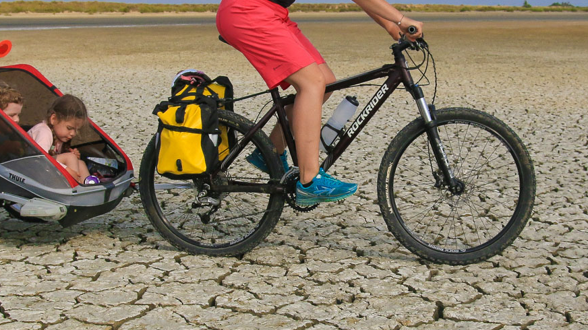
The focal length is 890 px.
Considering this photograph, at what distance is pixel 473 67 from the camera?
17124mm

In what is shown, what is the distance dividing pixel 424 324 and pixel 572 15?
5651cm

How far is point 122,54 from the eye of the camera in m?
20.6

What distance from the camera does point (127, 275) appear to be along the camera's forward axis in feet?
14.6

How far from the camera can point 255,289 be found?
4.24 metres

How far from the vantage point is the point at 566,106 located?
11190mm

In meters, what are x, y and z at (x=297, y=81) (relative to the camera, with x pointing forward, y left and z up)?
(4.34, -0.02, 0.41)

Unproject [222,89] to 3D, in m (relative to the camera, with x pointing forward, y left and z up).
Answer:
(4.72, 0.37, 0.40)

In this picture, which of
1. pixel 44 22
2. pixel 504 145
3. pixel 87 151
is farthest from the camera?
pixel 44 22

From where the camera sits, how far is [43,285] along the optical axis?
4316mm

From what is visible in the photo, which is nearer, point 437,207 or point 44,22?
point 437,207

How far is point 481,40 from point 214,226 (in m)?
22.6

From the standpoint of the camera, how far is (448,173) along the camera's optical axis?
4.42m

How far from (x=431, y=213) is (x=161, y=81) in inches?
405

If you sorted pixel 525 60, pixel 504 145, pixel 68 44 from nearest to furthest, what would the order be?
pixel 504 145 → pixel 525 60 → pixel 68 44

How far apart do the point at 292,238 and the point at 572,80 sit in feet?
34.9

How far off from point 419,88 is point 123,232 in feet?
6.65

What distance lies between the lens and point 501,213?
464cm

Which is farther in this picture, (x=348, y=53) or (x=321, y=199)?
(x=348, y=53)

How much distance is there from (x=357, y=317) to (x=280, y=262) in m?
0.89

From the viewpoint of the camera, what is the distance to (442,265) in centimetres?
460

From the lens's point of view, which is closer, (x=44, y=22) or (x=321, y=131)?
(x=321, y=131)

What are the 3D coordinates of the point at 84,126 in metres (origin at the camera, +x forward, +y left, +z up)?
(5.20, 1.20, 0.22)
